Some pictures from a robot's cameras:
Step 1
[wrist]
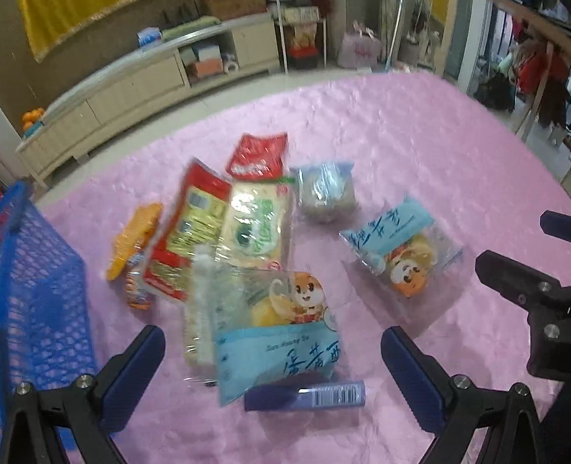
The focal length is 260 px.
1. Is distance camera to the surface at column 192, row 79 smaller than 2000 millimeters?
Yes.
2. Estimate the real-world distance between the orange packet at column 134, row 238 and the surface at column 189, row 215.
About 63 millimeters.
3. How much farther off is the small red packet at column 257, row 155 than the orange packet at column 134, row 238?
About 69 millimeters.
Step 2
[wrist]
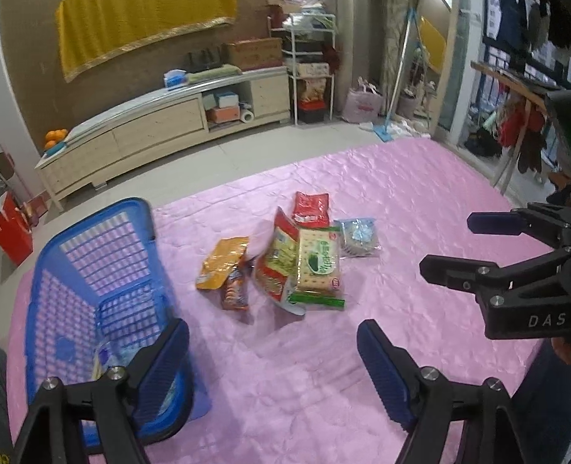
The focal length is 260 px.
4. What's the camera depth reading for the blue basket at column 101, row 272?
About 293 millimeters.
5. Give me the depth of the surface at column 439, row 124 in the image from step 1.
About 321 millimeters.
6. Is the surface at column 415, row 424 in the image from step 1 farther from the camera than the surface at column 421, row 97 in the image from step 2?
No.
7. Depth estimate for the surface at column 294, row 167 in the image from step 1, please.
About 277 millimeters.
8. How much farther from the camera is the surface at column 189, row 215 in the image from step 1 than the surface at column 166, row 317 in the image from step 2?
49 millimeters.
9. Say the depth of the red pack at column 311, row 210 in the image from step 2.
About 421 millimeters.
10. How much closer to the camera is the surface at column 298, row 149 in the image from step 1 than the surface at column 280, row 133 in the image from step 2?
1315 millimeters.
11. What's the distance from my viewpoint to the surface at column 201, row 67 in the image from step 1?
About 1170 millimeters.
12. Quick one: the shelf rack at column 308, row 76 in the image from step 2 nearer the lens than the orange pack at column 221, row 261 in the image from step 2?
No.
